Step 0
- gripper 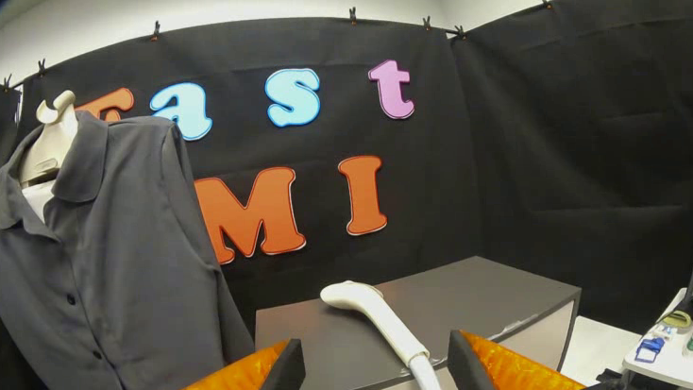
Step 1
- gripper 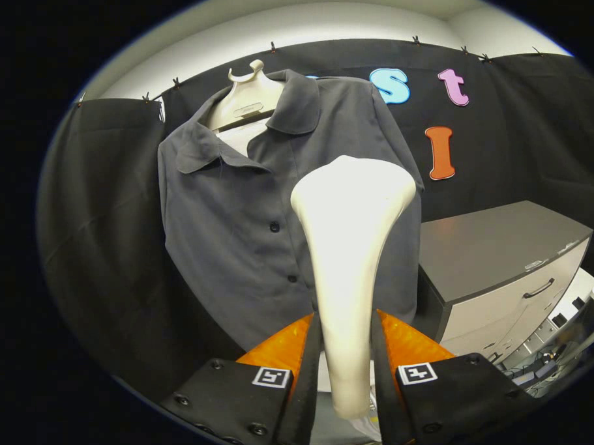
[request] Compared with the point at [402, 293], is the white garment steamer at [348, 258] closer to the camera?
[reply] Yes
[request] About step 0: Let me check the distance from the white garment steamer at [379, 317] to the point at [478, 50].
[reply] 1556 millimetres
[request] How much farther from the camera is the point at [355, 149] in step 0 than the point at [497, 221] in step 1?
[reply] 895 millimetres
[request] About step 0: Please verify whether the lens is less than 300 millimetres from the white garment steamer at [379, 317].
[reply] No
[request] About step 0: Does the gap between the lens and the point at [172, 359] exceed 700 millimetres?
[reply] No
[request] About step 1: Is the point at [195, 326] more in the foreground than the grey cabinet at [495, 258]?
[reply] No
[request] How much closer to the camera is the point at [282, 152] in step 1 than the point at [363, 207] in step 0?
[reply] 986 millimetres
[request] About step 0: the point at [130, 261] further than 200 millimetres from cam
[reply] Yes
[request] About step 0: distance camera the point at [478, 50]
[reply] 1350 millimetres
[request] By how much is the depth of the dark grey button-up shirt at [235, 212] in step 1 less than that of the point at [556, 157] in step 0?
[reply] 726 millimetres
